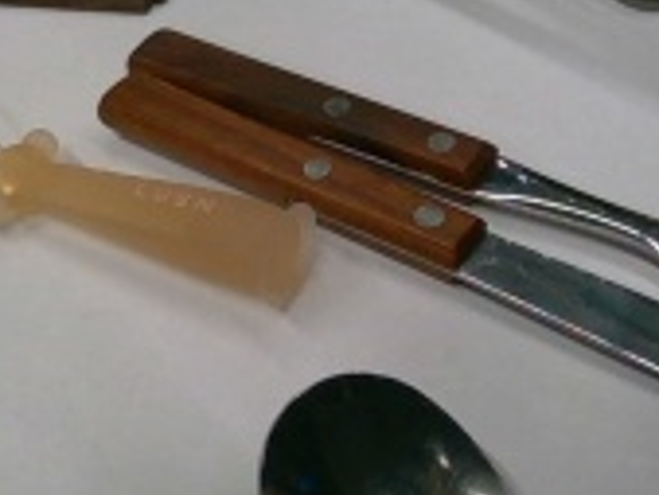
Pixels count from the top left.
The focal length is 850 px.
[request] the spot at [637, 103] or the spot at [5, 403] nearer to camera
A) the spot at [5, 403]
B) the spot at [637, 103]
[reply] A
[request] Next, the distance between the spot at [520, 239] and the spot at [403, 122].
A) 2.2 inches
B) 1.4 inches
[reply] B
[request] depth from camera for the spot at [520, 239]
A) 6.8 inches
B) 10.8 inches
[reply] A
